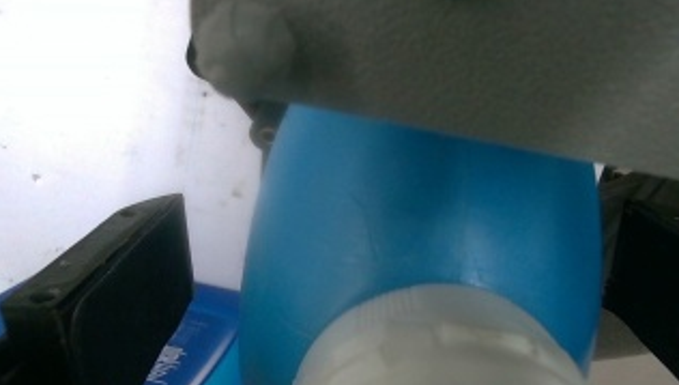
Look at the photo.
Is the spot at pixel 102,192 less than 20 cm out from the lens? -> No.
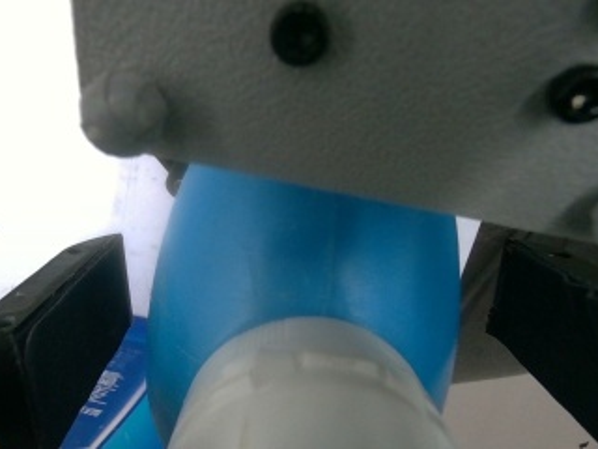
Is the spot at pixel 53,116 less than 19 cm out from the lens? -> No.
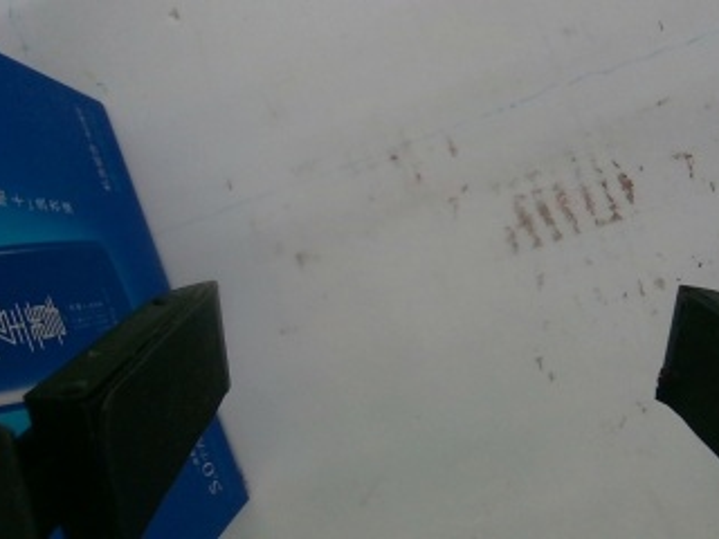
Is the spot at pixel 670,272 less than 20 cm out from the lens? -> No.
